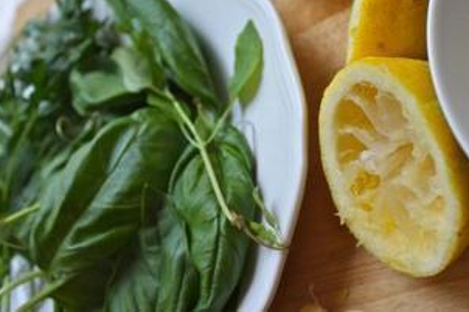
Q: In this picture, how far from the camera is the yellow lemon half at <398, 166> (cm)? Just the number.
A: 31.4
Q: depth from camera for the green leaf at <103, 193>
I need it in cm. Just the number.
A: 35.4
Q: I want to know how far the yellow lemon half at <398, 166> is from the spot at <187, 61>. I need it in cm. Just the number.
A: 9.4
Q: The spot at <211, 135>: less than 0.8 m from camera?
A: yes
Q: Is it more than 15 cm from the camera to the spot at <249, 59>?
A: yes
